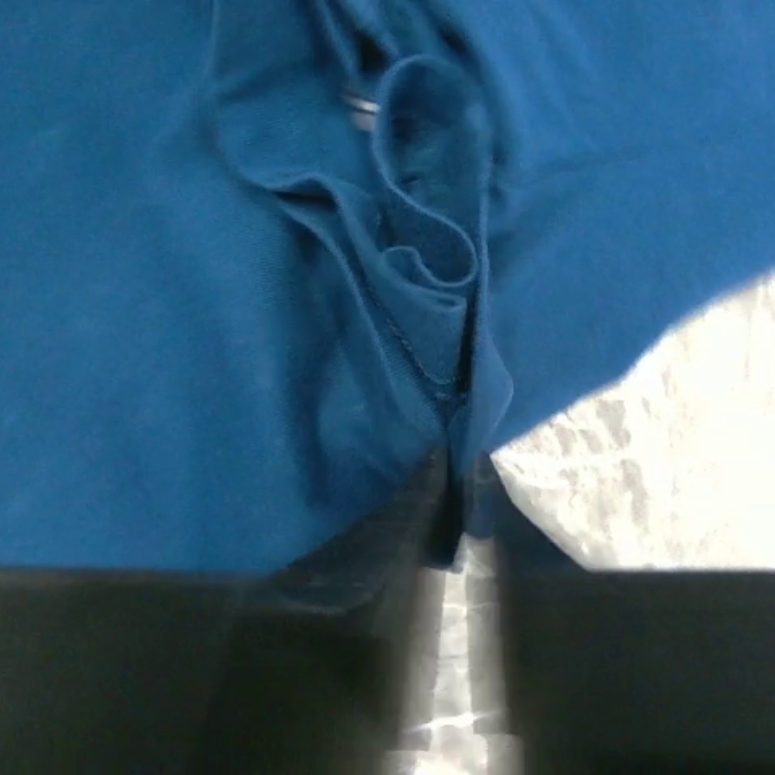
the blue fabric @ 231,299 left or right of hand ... left
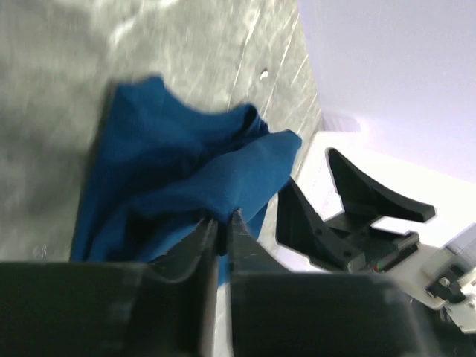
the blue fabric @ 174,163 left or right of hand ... left
